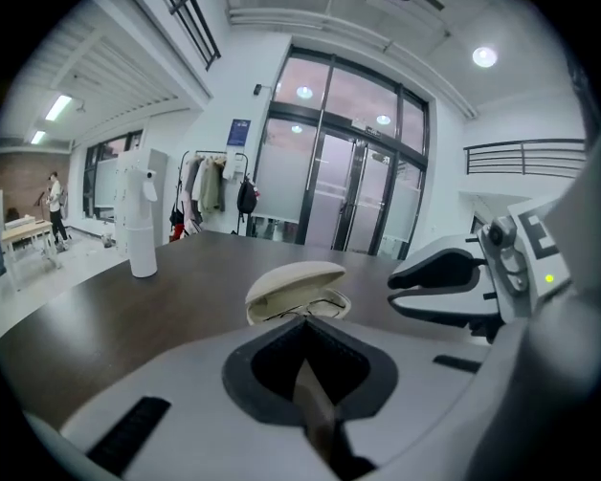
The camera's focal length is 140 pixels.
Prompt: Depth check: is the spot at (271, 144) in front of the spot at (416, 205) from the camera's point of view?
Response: yes

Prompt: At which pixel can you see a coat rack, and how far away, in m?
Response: (198, 193), 1.53 metres

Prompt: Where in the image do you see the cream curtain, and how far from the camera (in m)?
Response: not found

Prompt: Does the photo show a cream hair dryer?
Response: no

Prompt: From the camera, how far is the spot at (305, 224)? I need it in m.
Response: 2.50

